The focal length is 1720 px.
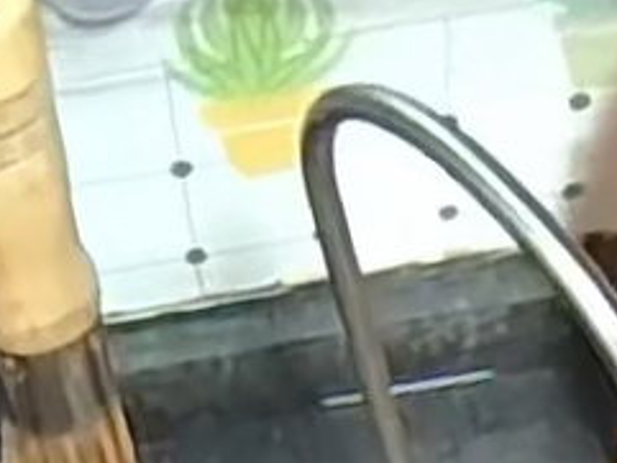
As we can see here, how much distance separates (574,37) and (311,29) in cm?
10.0

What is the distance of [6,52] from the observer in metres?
0.338

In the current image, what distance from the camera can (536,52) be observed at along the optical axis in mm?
625

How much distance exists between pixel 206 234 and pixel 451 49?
4.68 inches

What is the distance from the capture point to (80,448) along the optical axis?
42.0 cm

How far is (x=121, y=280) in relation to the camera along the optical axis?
68.0cm

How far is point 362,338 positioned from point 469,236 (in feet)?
0.562

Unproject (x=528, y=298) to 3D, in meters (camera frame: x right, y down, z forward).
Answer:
(0.090, 0.027, 0.700)

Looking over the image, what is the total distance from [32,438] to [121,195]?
232mm

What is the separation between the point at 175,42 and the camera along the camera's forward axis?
1.936ft

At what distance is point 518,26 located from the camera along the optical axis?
616mm

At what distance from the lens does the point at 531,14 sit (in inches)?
24.20

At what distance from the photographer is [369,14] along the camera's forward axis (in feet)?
1.955

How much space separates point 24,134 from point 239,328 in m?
0.337

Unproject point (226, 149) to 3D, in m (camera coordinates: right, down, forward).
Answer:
(-0.030, -0.030, 0.627)

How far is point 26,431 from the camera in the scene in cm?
41.8

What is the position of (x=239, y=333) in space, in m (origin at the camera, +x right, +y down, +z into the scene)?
(-0.028, 0.041, 0.683)
